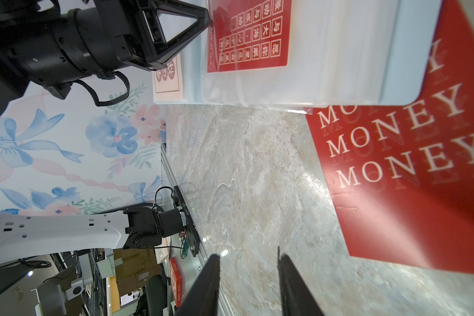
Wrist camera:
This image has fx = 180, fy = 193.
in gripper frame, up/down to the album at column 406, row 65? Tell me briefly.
About 85 millimeters up.

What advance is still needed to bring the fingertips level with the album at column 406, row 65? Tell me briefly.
47 millimeters from the fingertips.

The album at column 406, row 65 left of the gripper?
No.

